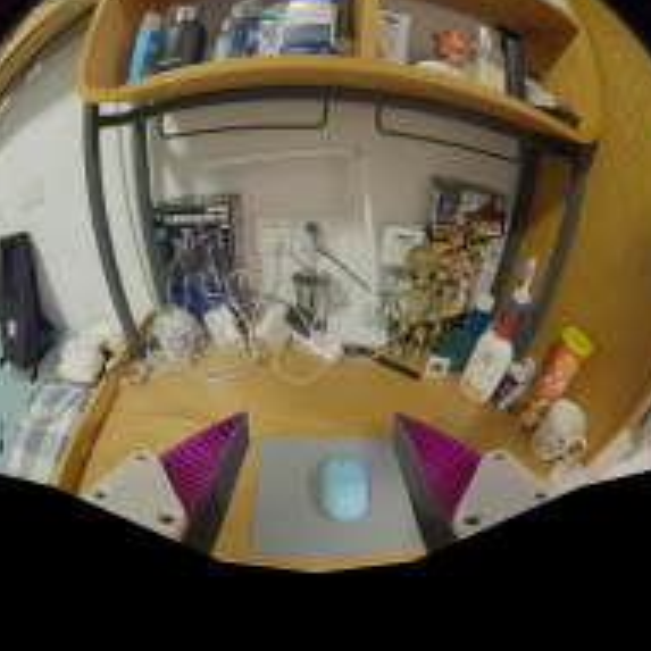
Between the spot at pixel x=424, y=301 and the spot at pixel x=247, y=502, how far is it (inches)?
23
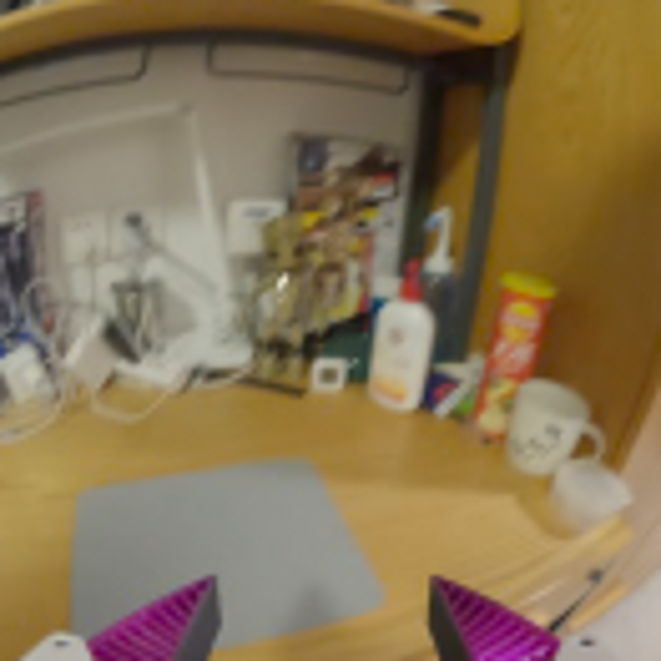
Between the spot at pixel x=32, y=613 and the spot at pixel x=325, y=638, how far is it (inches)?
8
